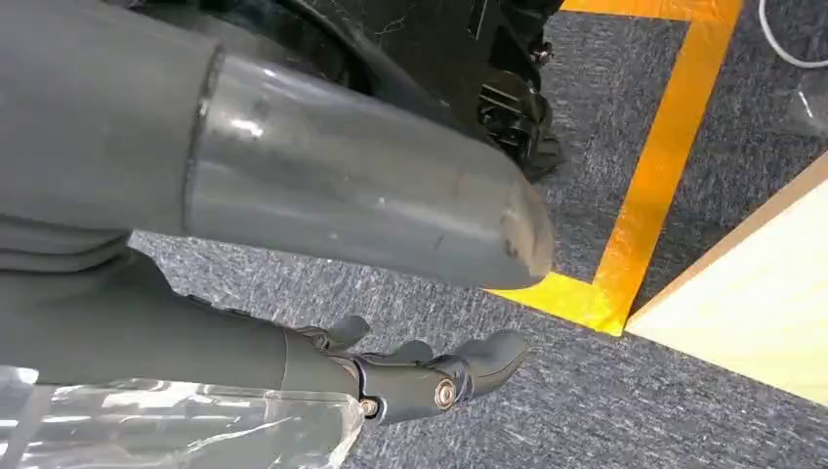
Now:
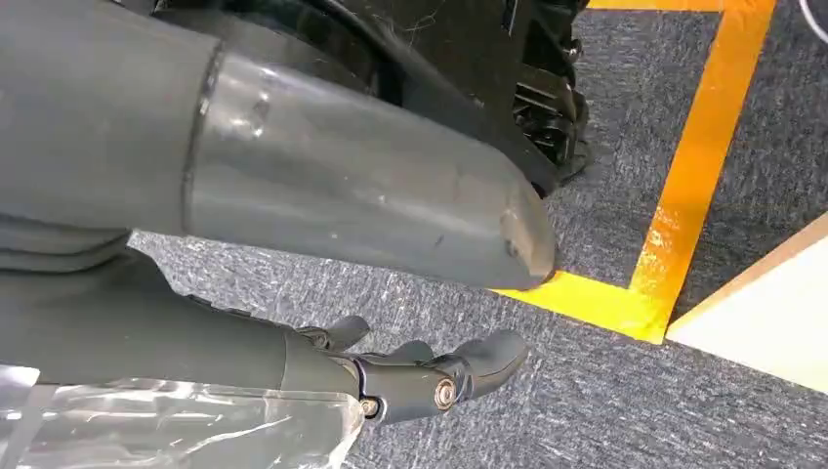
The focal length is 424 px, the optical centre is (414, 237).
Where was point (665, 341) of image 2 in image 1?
[624, 333]
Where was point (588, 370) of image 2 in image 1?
[552, 360]
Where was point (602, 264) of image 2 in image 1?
[569, 259]
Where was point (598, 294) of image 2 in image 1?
[563, 288]
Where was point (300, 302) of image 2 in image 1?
[274, 290]
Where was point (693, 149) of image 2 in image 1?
[658, 151]
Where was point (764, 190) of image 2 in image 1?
[719, 193]
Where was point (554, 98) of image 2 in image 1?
[517, 100]
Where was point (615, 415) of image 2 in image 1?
[575, 403]
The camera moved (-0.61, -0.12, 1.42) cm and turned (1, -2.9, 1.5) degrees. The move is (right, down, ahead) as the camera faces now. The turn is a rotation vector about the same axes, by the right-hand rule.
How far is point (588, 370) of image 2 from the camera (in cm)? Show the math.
Match in image 1: (552, 360)
Lens distortion: small
Corrected for the turn = (552, 360) rotated by (-1, 2.9, -1.5) degrees = (580, 366)
Parallax in x = 580 - 588 = -8 px, too small to triangulate
Depth ~ 60.2 cm
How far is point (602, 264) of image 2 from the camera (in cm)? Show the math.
Match in image 1: (569, 259)
Lens distortion: small
Corrected for the turn = (569, 259) rotated by (-1, 2.9, -1.5) degrees = (595, 263)
Parallax in x = 595 - 602 = -7 px, too small to triangulate
Depth ~ 63.9 cm
